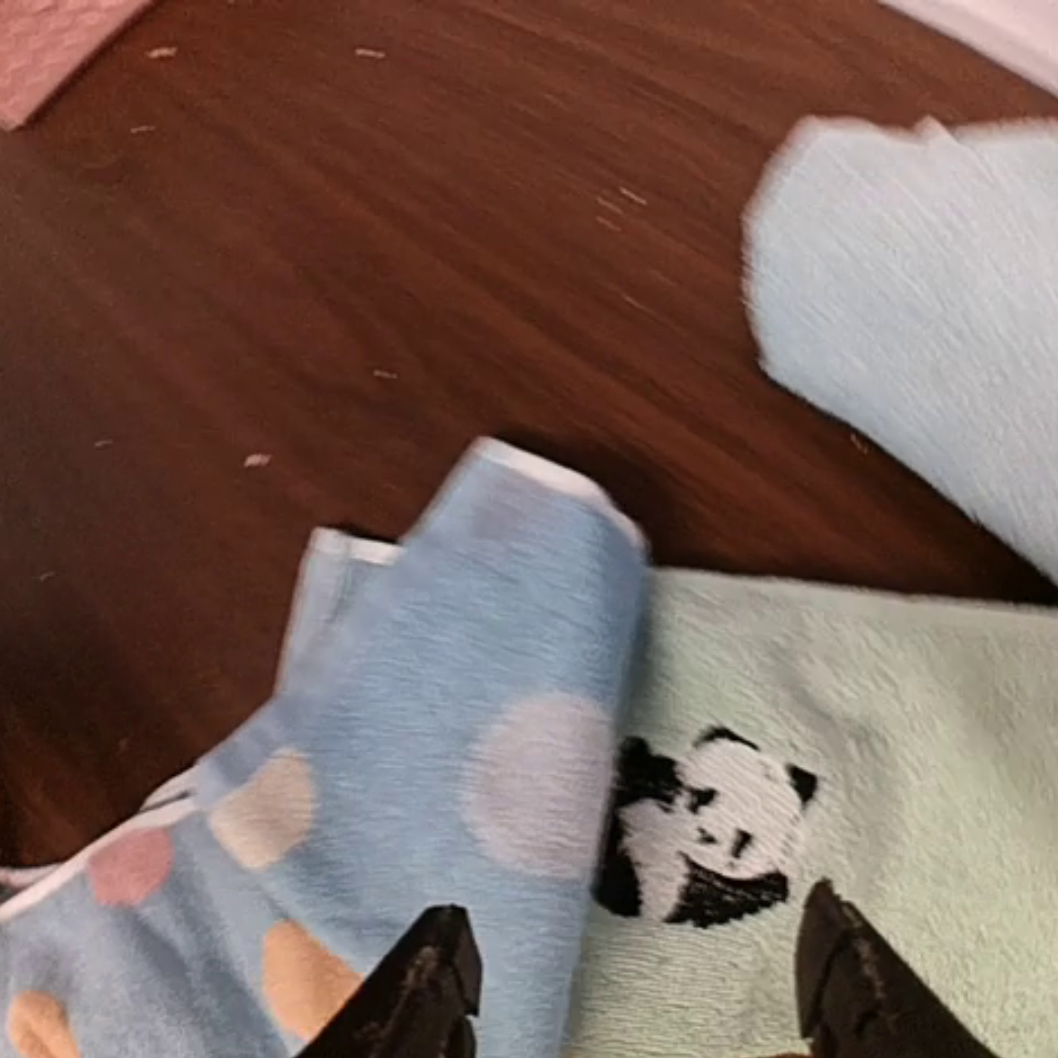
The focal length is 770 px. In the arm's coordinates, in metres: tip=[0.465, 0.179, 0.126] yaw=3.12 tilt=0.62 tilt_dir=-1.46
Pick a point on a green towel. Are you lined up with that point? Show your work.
Green towel: pixel (910, 743)
Spot straight below the gripper: (674, 825)
Gap right in the image ≈ 0.060 m
Gap up in the image ≈ 0.017 m
Image right, in the arm's axes = (cos(yaw), sin(yaw)) = (cos(3.12), sin(3.12)) = (-1.000, 0.022)
Image up, in the arm's axes = (-sin(yaw), cos(yaw)) = (-0.022, -1.000)
Move = gap right × image right + gap up × image up = 0.060 × (-1.000, 0.022) + 0.017 × (-0.022, -1.000) = (-0.060, -0.016) m
New position = tip + move = (0.465, 0.179) + (-0.060, -0.016) = (0.405, 0.163) m
Distance to move = √((-0.060)² + (-0.016)²) = 0.062 m
Lined up (within 0.02 m)? 0.062 ≥ 0.02, so no
